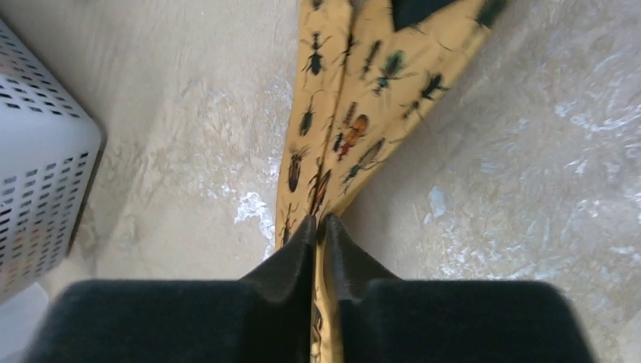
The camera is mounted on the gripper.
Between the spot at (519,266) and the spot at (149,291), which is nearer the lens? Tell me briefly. Going with the spot at (149,291).
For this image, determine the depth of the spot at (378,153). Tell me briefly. 15.8 cm from the camera.
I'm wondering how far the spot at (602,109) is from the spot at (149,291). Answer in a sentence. They're about 17.5 cm apart.
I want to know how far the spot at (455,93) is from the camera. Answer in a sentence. It's about 16.2 cm away.
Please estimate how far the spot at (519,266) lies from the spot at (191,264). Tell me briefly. Looks like 23.4 cm.
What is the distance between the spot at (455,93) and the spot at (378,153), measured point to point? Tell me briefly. About 4.8 cm.
